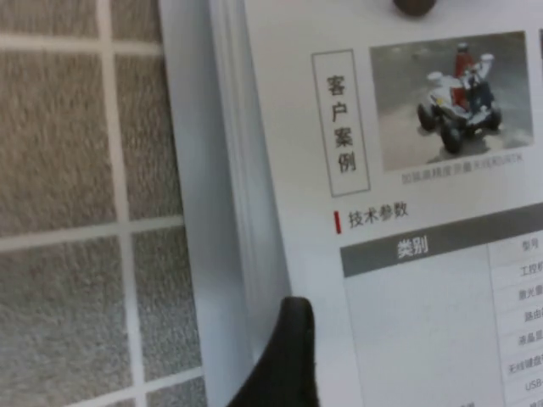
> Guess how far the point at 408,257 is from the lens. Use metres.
~0.152 metres
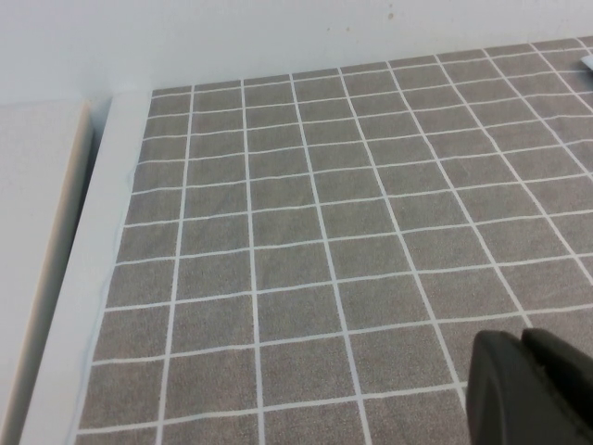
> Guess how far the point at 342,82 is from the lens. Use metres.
~0.547 metres
